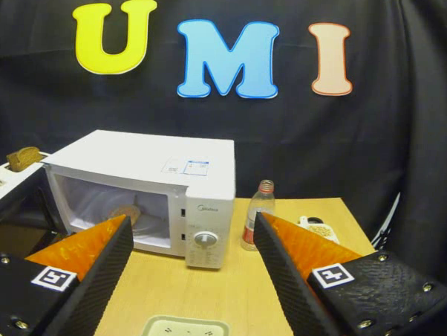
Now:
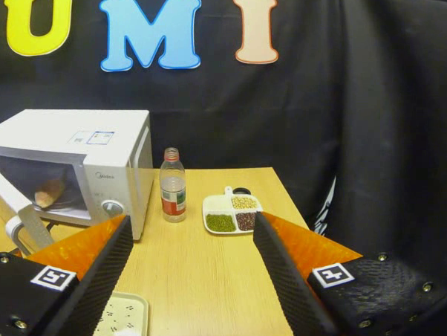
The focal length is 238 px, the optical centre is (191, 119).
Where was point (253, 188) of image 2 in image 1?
[324, 217]
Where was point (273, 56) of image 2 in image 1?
[347, 88]
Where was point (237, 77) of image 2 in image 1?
[313, 109]
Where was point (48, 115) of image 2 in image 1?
[127, 139]
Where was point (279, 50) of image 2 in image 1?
[353, 82]
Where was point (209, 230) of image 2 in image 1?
hidden
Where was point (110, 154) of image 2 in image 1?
[210, 186]
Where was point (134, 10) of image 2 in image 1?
[213, 34]
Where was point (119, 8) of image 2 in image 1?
[198, 32]
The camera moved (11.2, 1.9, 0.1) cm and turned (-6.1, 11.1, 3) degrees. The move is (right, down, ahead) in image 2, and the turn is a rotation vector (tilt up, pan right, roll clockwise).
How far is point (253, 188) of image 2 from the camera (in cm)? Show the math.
Match in image 1: (324, 217)
Lens distortion: too large to triangulate
Depth: about 67.4 cm
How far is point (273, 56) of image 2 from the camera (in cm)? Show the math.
Match in image 1: (347, 88)
Lens distortion: too large to triangulate
Depth: about 80.6 cm
